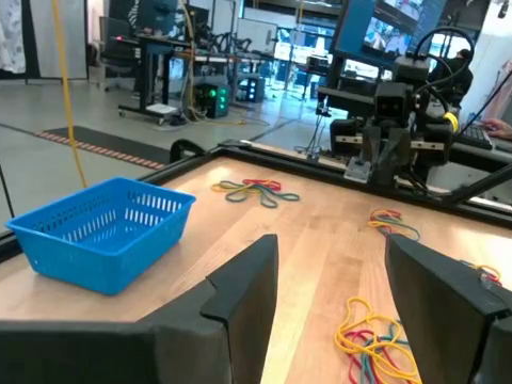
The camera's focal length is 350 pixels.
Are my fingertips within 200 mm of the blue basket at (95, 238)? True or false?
false
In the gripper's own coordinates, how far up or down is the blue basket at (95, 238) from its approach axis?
126 mm down
